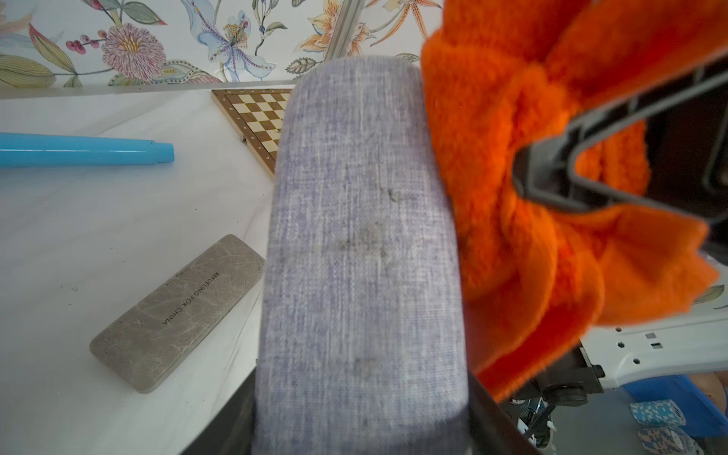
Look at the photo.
> how far the grey stone-look case at (176, 315) from the spot at (515, 71)
(Unit: inches)
12.7 in
> How much extra depth does the spot at (159, 214) have over the grey stone-look case at (176, 315)? (Unit: inches)
3.1 in
> Find the depth of the spot at (61, 258). (Unit: inches)
10.5 in
> Figure out whether the spot at (95, 77) or the spot at (515, 71) is nearer the camera.
The spot at (515, 71)
> How far does the camera sit from the spot at (278, 269)? (Unit: inches)
2.8 in
